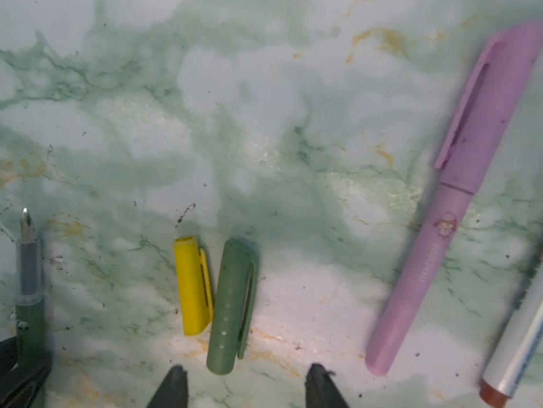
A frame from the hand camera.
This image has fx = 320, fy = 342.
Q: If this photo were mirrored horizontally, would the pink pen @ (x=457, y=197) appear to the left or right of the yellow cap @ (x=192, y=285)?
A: Left.
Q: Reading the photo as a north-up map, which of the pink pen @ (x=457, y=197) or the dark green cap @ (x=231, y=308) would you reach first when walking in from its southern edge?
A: The dark green cap.
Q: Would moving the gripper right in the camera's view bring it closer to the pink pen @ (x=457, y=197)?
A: Yes.
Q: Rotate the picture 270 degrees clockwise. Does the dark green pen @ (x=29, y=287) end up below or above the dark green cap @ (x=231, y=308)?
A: Below.
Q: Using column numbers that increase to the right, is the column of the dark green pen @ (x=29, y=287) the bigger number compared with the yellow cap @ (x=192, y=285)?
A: No.
